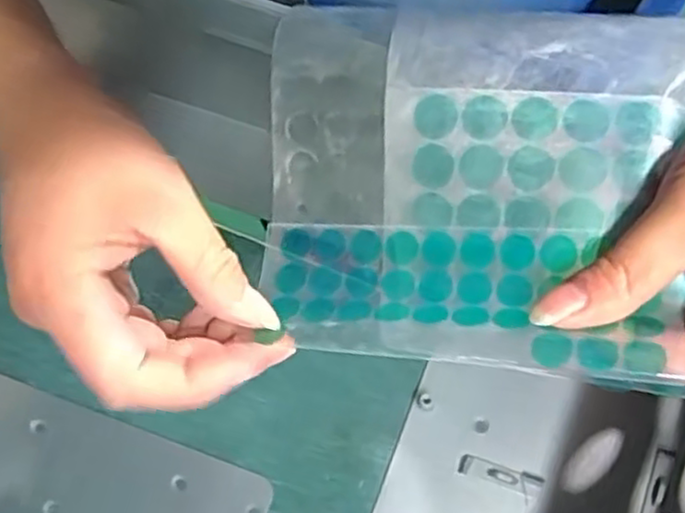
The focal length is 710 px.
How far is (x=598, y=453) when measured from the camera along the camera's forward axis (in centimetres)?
34.4

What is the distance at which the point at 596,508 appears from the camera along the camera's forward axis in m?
0.334

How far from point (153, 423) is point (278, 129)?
174mm

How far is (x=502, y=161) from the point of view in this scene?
0.235 metres

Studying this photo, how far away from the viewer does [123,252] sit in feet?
0.720

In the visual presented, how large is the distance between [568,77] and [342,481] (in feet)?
0.703

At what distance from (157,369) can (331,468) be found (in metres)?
0.163

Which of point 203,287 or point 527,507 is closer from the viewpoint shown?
point 203,287

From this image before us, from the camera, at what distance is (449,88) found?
0.794 ft

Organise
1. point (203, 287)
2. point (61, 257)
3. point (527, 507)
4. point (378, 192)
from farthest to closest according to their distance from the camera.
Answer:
point (527, 507), point (378, 192), point (203, 287), point (61, 257)

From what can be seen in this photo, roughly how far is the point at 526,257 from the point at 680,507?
0.613 ft

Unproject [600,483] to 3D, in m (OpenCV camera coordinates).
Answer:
(0.128, 0.112, 0.338)

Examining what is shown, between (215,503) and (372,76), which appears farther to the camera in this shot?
(215,503)

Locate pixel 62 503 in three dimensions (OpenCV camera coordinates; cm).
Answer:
(-13.8, 12.2, 34.3)

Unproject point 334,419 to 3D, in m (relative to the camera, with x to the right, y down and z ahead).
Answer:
(-0.004, 0.084, 0.358)

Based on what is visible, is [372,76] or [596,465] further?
[596,465]

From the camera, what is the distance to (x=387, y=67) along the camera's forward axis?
0.810 feet

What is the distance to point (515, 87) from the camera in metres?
0.239

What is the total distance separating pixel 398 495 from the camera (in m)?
0.341

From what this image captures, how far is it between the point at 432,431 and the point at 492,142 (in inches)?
6.74

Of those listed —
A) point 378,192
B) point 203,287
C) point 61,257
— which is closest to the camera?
point 61,257

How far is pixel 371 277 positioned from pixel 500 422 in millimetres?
147

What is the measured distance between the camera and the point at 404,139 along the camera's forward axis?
24.5cm
